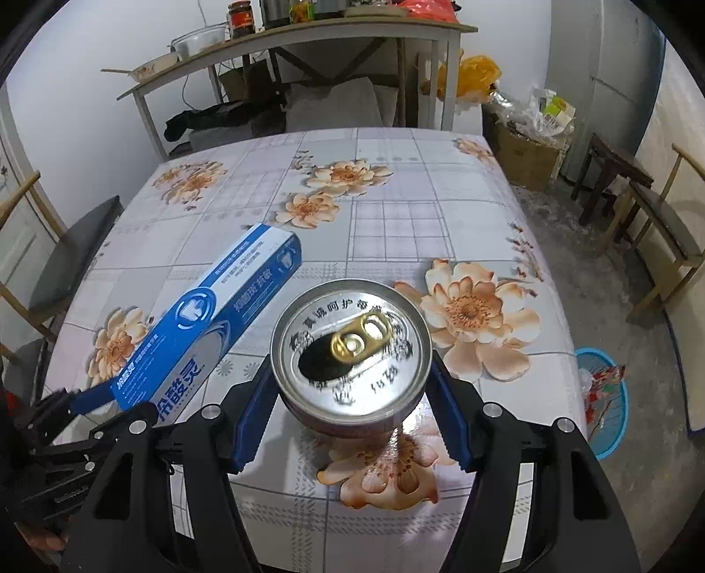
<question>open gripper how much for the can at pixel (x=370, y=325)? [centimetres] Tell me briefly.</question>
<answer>The width of the can at pixel (x=370, y=325) is 6.1 centimetres.</answer>
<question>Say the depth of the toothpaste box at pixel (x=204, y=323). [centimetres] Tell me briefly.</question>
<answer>The z-distance from the camera to the toothpaste box at pixel (x=204, y=323) is 17.1 centimetres.</answer>
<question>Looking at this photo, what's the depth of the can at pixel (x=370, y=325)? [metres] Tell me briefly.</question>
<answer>The can at pixel (x=370, y=325) has a depth from the camera of 0.106 metres.</answer>
